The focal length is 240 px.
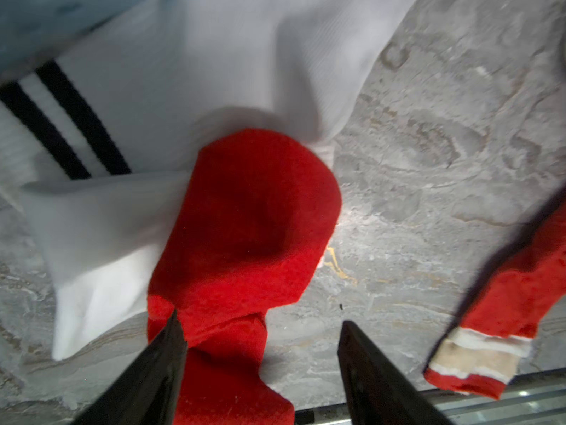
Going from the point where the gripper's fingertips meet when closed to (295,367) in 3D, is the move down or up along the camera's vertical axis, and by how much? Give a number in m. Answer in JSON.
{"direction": "down", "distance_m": 0.066}

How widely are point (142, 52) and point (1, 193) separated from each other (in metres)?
0.097

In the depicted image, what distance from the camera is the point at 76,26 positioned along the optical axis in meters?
0.079

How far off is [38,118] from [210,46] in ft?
0.272

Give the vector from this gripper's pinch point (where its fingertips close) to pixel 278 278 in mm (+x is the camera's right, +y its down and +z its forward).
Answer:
(6, -18, 15)

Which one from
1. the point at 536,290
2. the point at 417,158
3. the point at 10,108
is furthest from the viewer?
the point at 536,290

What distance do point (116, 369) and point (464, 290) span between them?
258 millimetres

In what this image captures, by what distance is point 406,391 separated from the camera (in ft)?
0.216

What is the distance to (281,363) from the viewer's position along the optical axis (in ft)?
0.616

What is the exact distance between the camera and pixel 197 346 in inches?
5.71

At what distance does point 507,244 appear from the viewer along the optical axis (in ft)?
0.602

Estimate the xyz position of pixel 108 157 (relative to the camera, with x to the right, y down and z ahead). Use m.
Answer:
(-0.086, -0.025, 0.109)

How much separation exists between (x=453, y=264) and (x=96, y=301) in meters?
0.223

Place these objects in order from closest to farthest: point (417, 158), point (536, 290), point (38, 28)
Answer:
point (38, 28) → point (417, 158) → point (536, 290)

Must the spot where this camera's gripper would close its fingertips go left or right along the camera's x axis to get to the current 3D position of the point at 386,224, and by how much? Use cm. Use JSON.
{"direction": "right", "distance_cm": 7.3}

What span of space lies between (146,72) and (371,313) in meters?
0.198

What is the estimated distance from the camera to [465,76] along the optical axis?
13.1 centimetres

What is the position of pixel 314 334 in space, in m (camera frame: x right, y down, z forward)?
(0.022, 0.084, 0.182)

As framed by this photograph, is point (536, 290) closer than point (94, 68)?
No

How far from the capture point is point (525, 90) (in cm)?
14.2

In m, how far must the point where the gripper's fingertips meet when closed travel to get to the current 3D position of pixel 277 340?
0.090

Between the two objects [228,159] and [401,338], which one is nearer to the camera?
[228,159]

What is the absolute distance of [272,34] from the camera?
0.104m

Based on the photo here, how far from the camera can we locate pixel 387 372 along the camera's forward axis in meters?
0.072

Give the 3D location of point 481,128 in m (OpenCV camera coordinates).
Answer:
(0.113, -0.046, 0.145)

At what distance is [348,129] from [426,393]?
0.244 metres

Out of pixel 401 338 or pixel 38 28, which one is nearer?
pixel 38 28
